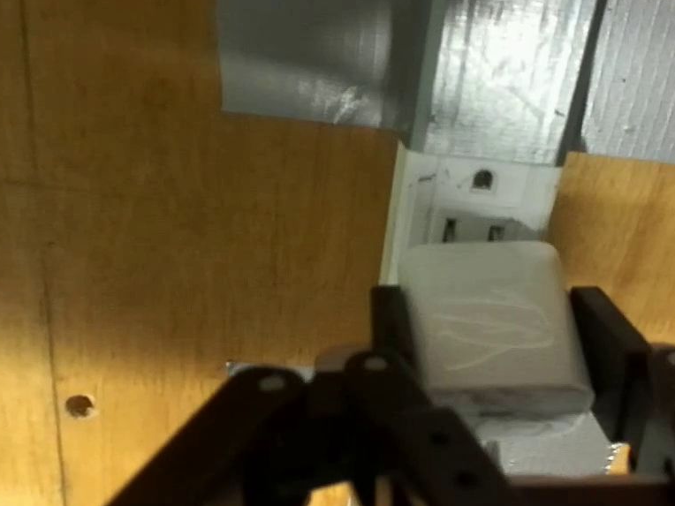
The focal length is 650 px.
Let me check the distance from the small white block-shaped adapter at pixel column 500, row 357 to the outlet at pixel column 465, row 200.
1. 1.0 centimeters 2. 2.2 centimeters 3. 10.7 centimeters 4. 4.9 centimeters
4
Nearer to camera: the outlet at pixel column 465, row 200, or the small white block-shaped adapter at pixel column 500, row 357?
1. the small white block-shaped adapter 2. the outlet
1
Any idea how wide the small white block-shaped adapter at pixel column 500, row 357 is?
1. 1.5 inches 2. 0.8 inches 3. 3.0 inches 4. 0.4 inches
1
